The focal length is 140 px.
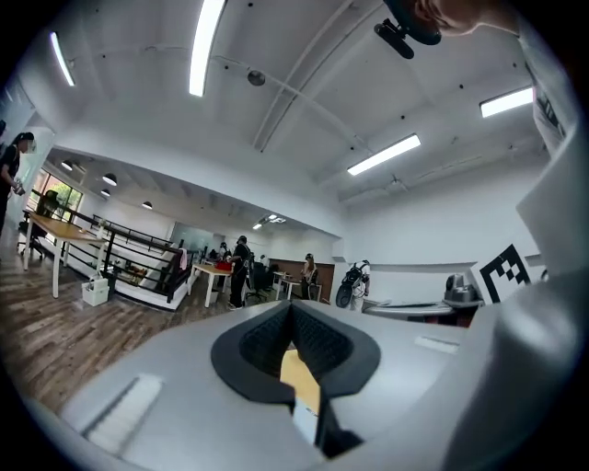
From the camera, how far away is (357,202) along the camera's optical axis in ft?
12.391

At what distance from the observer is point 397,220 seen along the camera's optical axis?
2.712 m

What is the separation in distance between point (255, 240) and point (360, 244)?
450.5 cm

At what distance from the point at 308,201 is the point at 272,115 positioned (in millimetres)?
2004

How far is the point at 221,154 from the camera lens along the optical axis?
239.9 cm

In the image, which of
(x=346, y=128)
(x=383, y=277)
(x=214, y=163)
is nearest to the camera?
(x=346, y=128)

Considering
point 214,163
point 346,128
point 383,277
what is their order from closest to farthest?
point 346,128
point 214,163
point 383,277

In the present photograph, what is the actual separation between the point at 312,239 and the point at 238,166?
3720mm

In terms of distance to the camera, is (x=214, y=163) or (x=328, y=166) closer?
(x=214, y=163)

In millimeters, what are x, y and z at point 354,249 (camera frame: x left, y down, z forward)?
(-1696, 446, 3461)

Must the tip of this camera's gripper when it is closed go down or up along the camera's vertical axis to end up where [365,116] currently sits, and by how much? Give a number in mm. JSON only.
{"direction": "up", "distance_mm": 1956}

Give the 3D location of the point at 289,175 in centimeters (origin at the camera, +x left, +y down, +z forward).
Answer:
(2.8, -137.1, 314.4)

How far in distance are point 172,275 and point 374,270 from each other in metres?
4.083

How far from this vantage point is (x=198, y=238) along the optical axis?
5508 millimetres

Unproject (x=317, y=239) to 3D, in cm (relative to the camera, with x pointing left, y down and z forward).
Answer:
(-98.5, 25.0, 511.0)

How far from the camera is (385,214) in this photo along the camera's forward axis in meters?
2.984

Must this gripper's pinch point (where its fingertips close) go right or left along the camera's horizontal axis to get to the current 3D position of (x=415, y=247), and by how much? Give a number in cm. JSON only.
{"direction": "right", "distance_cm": 252.0}

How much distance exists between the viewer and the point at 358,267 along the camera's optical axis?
8.725ft

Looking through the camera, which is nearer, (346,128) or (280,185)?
(346,128)

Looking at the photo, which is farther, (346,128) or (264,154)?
(264,154)

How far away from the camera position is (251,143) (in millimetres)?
2735

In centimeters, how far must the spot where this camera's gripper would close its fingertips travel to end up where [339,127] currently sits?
270.8

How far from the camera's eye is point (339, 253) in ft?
12.048

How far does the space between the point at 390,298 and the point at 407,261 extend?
0.854m

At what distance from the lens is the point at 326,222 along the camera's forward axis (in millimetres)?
3523

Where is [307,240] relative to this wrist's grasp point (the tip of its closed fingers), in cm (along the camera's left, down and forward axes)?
(-68.7, 25.5, 544.8)

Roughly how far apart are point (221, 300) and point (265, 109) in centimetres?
413.9
